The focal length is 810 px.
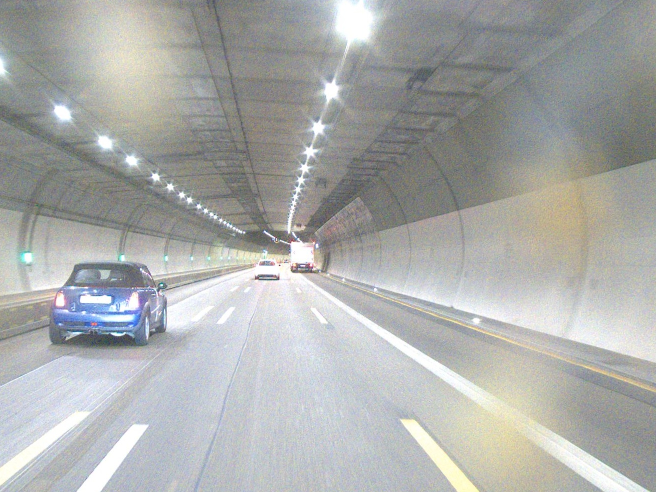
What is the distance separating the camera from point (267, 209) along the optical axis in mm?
65258

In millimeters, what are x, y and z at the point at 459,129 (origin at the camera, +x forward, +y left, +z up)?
(21250, -3423, 2893)

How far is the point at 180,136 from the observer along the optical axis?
2595 cm

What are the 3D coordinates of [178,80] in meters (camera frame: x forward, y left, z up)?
(17.85, 3.31, 3.50)

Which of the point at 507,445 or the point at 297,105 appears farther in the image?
the point at 297,105

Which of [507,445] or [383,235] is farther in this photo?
[383,235]

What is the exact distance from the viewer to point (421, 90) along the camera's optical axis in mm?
17873

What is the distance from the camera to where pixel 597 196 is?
15011 millimetres

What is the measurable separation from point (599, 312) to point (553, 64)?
427 cm

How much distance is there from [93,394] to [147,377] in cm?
140

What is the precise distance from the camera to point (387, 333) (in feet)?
55.6

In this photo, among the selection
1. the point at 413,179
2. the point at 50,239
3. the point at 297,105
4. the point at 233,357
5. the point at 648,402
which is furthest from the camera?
the point at 50,239

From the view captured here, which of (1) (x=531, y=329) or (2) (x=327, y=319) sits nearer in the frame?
(1) (x=531, y=329)

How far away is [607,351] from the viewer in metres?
13.1

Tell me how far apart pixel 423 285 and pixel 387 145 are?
22.9 ft

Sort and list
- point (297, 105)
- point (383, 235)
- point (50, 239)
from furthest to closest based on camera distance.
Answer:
point (383, 235), point (50, 239), point (297, 105)

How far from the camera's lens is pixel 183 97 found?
19702 mm

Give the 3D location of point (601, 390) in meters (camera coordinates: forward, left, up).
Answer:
(9.76, -3.27, -1.65)

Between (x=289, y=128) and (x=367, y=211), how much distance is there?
22.4m

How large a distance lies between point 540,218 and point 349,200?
31886mm

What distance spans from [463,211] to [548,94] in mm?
10064

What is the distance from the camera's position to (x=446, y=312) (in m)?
22.8

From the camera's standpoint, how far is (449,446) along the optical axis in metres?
6.76
